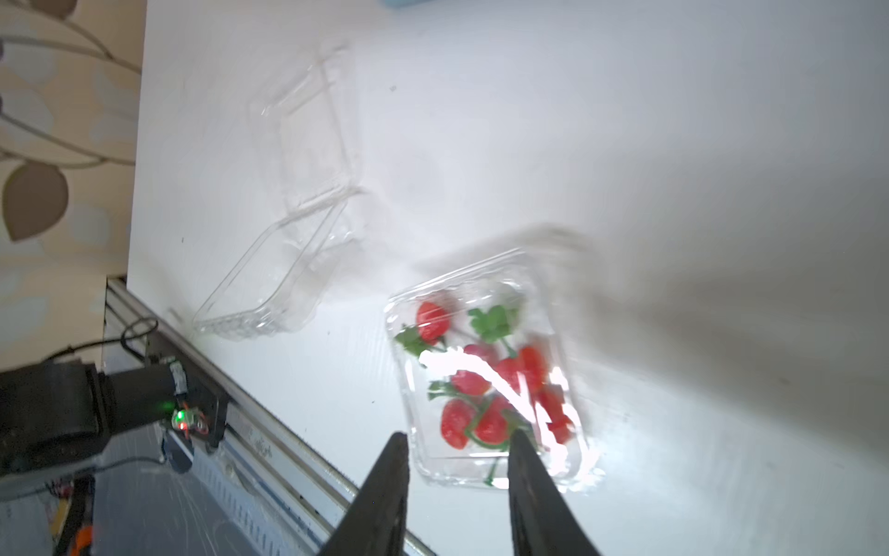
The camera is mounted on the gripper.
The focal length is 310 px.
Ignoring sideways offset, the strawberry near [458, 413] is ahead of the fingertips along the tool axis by 7.8 cm.
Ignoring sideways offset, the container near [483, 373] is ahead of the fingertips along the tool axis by 8.3 cm.
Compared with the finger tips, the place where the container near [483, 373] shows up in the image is higher.
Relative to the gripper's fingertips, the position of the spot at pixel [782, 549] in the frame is lower.
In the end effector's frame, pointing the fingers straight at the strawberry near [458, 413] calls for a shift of 0.7 cm right and 7.4 cm down.
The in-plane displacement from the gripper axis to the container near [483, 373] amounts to 2.1 cm right and 4.7 cm down.
